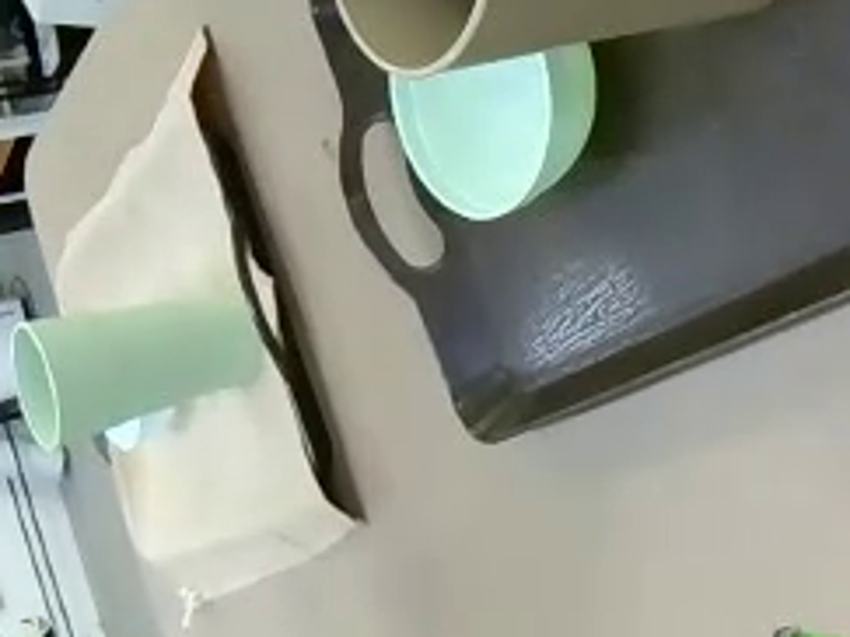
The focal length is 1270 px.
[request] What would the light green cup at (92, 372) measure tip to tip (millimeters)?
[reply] about 163 mm
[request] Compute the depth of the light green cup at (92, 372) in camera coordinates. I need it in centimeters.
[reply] about 78.3 cm
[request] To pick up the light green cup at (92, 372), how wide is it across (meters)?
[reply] about 0.071 m
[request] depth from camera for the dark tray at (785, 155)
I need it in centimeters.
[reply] about 47.1 cm
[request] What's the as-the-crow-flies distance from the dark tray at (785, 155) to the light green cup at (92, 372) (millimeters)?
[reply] about 474 mm
